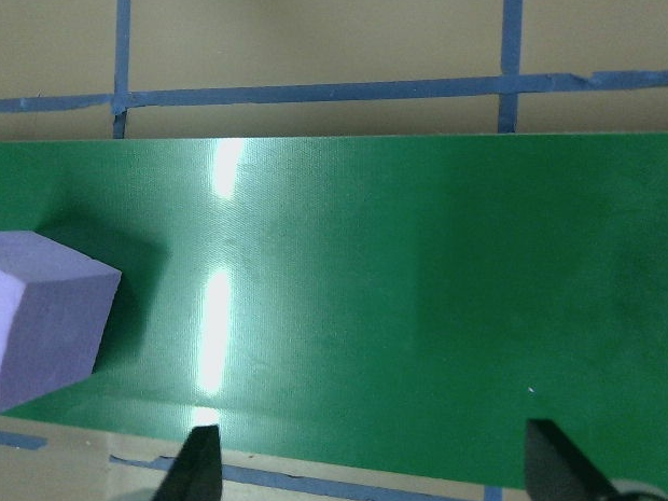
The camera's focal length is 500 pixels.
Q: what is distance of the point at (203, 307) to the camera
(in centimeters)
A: 24.8
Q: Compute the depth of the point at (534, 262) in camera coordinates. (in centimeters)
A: 21.2
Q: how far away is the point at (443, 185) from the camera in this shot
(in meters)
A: 0.219
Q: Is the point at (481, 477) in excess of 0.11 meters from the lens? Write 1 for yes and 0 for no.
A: 1
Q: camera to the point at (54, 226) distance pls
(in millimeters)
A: 267
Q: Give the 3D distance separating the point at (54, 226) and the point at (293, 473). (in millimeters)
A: 202
